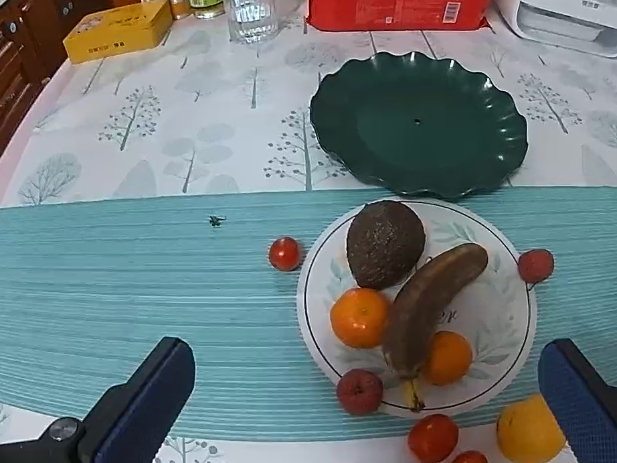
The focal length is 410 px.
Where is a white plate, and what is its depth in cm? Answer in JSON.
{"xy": [505, 308], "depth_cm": 33.2}
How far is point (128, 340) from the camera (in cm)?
29.6
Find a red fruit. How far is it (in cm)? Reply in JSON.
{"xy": [535, 266], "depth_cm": 32.8}
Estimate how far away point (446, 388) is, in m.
0.291
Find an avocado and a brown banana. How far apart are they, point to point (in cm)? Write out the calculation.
Avocado: at (385, 244), depth ~ 30.7 cm
Brown banana: at (435, 301), depth ~ 28.3 cm
Gap across the image ~ 5.2 cm
Depth gap = 30.7 - 28.3 = 2.4 cm
Distance = sqrt(gap across the image**2 + depth gap**2) = sqrt(5.2**2 + 2.4**2) = 5.7 cm
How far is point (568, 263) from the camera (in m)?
0.361
